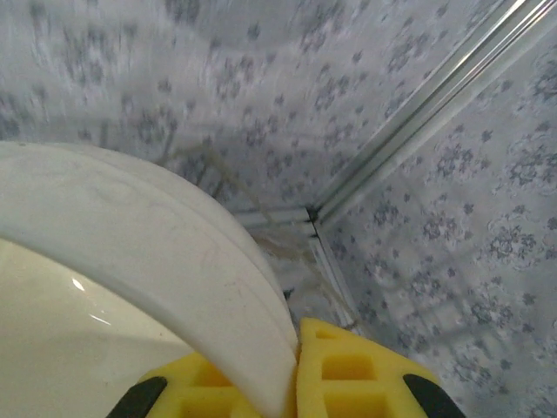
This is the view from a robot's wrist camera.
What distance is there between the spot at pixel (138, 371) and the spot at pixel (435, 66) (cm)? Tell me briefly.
Just about 41.7 centimetres.

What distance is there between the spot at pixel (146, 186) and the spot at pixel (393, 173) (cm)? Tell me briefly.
Just about 47.8 centimetres.

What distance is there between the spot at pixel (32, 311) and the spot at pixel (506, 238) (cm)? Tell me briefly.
Just about 43.0 centimetres.

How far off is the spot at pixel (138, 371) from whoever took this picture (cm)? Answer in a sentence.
It's about 11.7 centimetres away.

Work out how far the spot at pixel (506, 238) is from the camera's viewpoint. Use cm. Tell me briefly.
37.9 centimetres, roughly.

